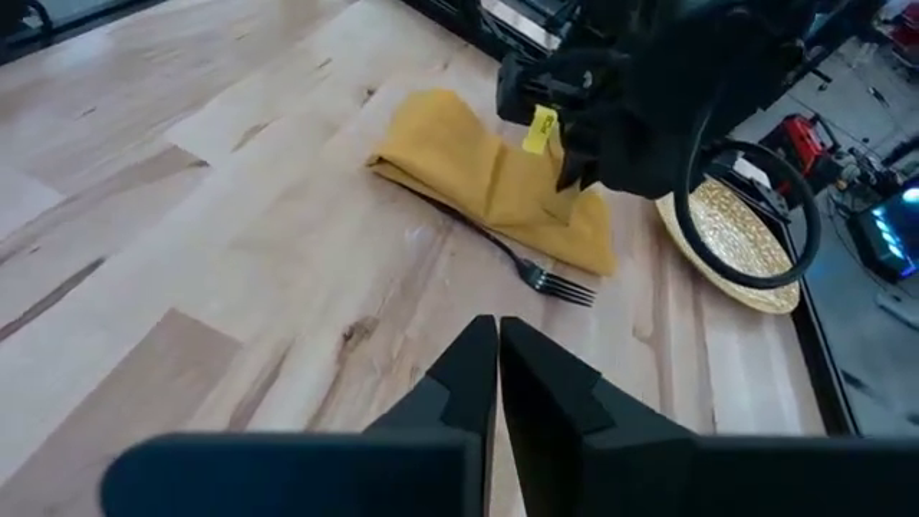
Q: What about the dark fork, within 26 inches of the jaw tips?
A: yes
